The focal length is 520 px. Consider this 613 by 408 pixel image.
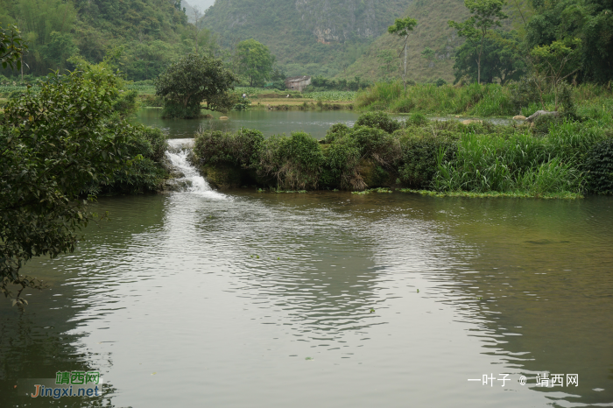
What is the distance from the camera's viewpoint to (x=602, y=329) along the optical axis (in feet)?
19.5

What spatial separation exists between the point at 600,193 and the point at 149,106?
3670cm

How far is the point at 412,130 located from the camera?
57.4ft

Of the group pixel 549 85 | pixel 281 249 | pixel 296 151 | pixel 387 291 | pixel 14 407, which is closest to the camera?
pixel 14 407

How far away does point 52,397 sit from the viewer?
4.51m

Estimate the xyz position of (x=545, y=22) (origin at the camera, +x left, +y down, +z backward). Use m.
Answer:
(-17.99, -13.70, -39.00)

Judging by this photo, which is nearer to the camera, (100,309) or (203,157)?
(100,309)

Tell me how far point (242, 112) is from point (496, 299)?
38.9 meters

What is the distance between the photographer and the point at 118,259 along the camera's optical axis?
340 inches

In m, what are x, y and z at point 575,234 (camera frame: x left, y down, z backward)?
(-5.55, 0.62, -10.67)

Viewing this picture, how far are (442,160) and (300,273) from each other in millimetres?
9619

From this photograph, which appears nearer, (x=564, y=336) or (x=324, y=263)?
(x=564, y=336)

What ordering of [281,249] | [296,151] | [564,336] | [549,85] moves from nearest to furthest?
1. [564,336]
2. [281,249]
3. [296,151]
4. [549,85]

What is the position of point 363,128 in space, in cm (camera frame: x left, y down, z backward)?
(-185, -244, -1667)

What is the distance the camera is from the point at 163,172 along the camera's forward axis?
16.1m

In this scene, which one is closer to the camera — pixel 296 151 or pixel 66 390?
pixel 66 390

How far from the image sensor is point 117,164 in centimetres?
598

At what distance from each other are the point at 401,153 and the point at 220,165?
5.87 m

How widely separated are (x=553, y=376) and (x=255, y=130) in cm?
1303

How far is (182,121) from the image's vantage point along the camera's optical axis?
29.5 metres

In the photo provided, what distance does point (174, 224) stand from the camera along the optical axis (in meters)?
11.4

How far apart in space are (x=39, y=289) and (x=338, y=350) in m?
3.99

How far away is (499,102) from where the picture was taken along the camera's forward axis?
31266mm
